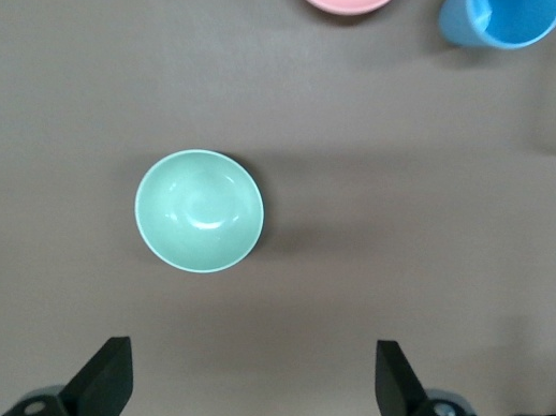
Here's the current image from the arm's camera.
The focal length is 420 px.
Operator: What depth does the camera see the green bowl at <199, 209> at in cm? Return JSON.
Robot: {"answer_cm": 48.3}
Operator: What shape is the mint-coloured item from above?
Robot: It is round.
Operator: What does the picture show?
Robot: A mint green bowl sits between two black gripper fingers at the bottom edge and a partly visible pink item and blue cup at the top.
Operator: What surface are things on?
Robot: A plain, smooth greyish-beige surface.
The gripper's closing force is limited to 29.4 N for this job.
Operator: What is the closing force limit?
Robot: The closing force limit is 29.4 N.
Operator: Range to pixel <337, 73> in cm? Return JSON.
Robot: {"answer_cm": 44.7}
